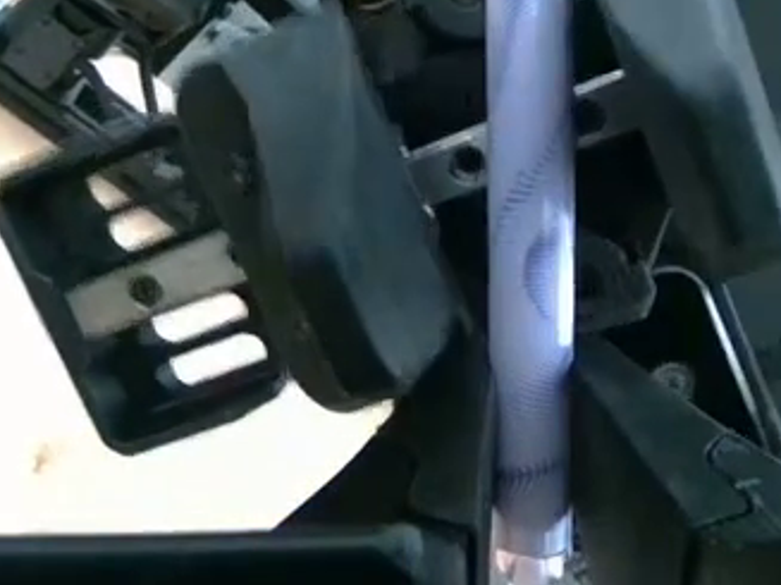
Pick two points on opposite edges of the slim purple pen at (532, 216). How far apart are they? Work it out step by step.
Physical span: about 1.0 cm
Opposite edges: (487, 216), (573, 217)
Span in pixels = sqrt((573 - 487)^2 + (217 - 216)^2) = 86 px
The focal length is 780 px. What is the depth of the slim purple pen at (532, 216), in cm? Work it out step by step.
Distance from the camera = focal length * physical span / span in pixels = 780 * 1.0 / 86 = 9.1 cm
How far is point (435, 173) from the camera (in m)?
0.129
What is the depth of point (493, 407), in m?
0.090
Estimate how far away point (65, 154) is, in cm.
14.4
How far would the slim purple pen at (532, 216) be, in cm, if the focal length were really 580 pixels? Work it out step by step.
Distance from the camera = focal length * physical span / span in pixels = 580 * 1.0 / 86 = 6.7 cm
